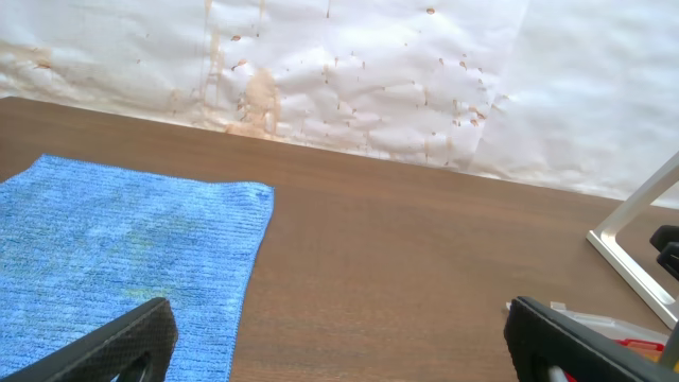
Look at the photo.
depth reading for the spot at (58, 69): 57.0 centimetres
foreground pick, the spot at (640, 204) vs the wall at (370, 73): the spot at (640, 204)
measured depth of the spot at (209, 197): 42.7 centimetres
